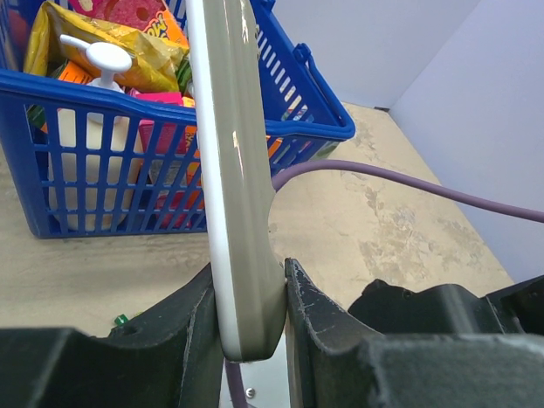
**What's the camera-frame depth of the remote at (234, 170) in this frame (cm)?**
10.1 centimeters

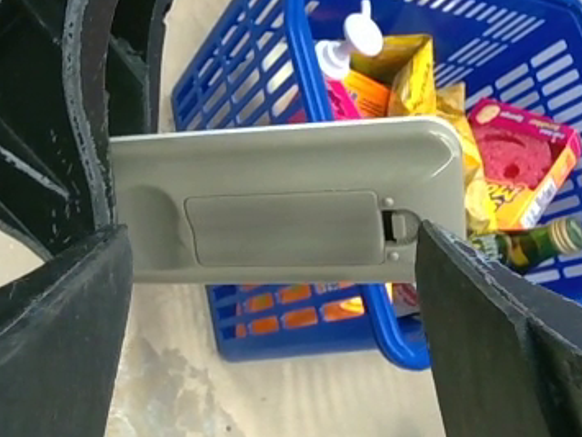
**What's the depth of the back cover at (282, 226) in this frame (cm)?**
18.1 centimeters

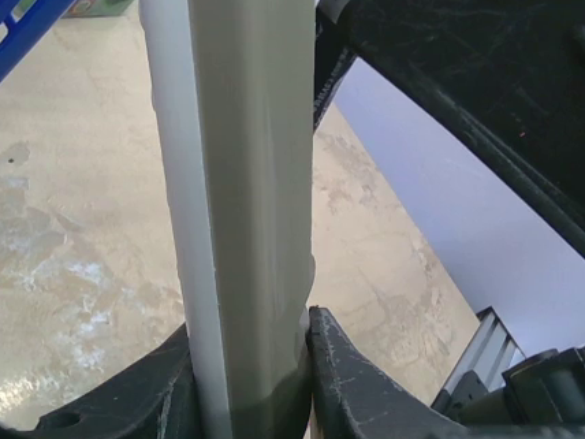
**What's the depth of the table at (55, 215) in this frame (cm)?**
33.6 centimeters

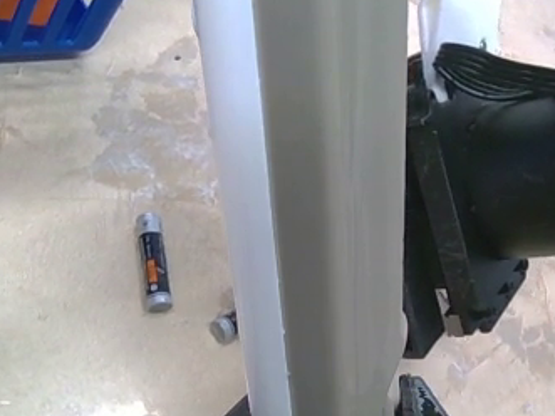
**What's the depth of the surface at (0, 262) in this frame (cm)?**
25.7 centimeters

